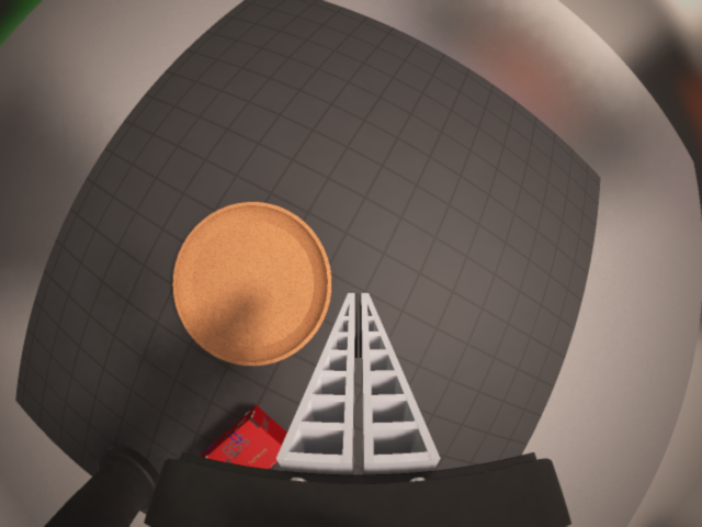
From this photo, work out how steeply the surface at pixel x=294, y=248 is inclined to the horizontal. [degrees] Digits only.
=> 1
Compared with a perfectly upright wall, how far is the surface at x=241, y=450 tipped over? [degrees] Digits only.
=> 90
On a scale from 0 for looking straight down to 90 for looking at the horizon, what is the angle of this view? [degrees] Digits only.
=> 11
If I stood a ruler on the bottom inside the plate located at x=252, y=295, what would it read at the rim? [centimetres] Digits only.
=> 1.4
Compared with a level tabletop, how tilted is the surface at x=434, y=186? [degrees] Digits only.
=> 0
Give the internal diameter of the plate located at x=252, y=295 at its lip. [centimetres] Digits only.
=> 15.3
